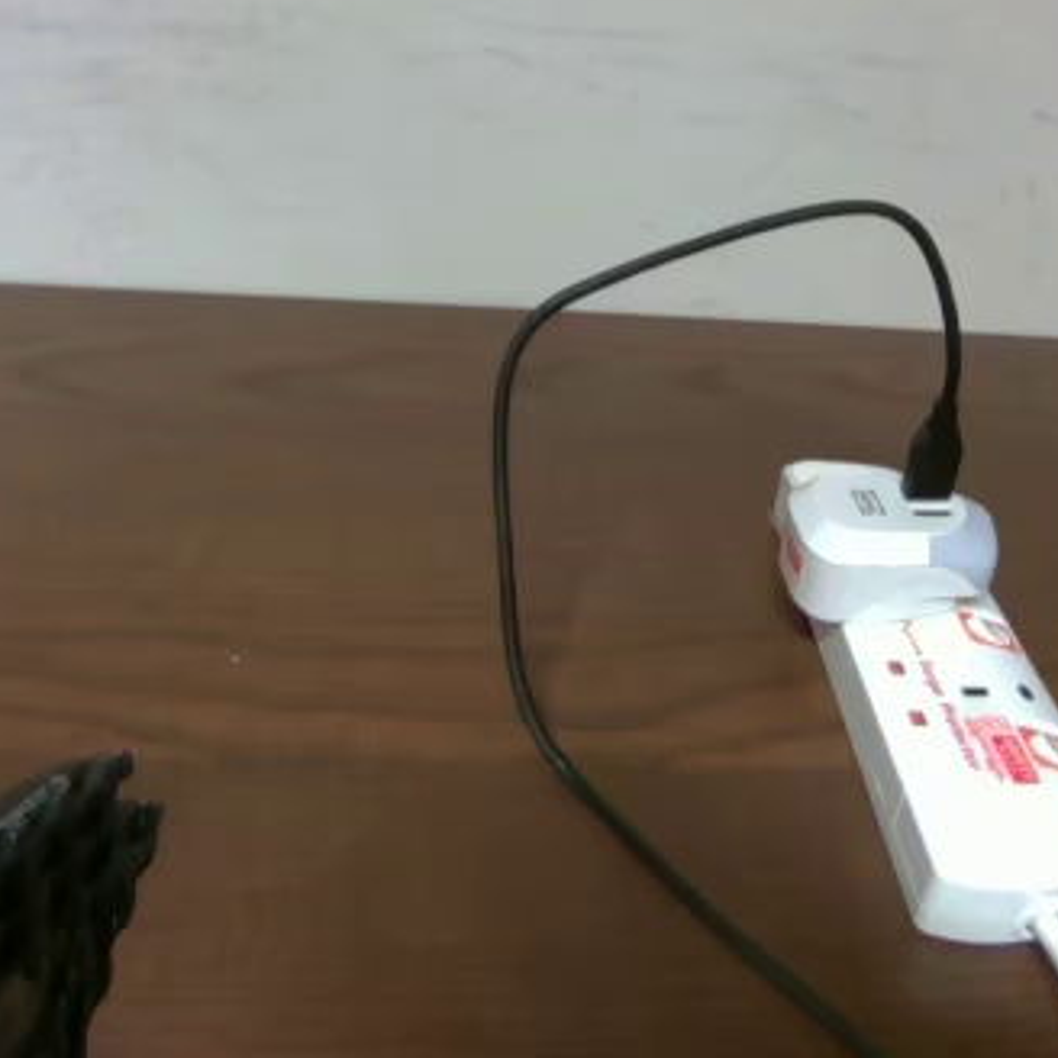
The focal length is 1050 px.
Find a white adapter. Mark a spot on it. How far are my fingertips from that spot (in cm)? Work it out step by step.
Where the fingertips would meet: at (626, 857), depth ~ 9.5 cm
White adapter: at (1008, 837), depth ~ 27.2 cm
Forward = object depth - fingertip depth = 27.2 - 9.5 = 17.7 cm
Right of the fingertips ~ 9.9 cm
Down from the fingertips ~ 6.0 cm
Total distance = sqrt(forward**2 + right**2 + down**2) = sqrt(17.7**2 + 9.9**2 + 6.0**2) = 21.1 cm
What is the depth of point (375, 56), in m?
0.539
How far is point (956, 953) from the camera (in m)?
0.271
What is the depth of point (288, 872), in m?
0.282
